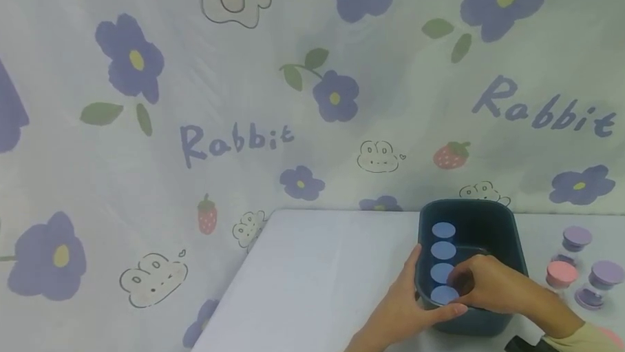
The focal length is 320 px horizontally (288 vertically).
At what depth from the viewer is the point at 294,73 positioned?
627mm

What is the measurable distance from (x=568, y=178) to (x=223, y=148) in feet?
2.288

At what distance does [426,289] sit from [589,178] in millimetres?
439

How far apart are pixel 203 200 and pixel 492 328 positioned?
0.574m

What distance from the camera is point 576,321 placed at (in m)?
0.307

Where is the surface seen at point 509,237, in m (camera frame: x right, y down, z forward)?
(0.336, 0.117, 0.495)

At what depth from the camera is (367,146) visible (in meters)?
0.684

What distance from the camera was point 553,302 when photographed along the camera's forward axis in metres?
0.319

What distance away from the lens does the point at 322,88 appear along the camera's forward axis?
0.625 metres

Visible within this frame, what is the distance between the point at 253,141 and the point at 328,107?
179 millimetres

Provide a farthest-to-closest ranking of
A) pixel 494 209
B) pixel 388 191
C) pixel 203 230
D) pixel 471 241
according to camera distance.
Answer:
pixel 388 191 → pixel 203 230 → pixel 471 241 → pixel 494 209

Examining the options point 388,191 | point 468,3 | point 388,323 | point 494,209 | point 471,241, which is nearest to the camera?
point 388,323

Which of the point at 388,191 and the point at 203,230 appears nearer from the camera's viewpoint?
the point at 203,230

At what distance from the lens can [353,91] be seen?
0.599 meters

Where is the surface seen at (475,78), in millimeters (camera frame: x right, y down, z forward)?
(272, -183, 515)

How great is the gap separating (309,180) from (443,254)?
1.282ft

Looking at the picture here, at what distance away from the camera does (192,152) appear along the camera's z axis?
0.637 m

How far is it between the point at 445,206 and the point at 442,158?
0.478 ft

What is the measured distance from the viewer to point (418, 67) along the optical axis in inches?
20.98

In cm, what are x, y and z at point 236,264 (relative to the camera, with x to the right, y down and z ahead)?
(-16.8, 22.2, 74.9)

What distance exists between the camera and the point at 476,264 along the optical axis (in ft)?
1.307

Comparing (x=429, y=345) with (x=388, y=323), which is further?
(x=429, y=345)
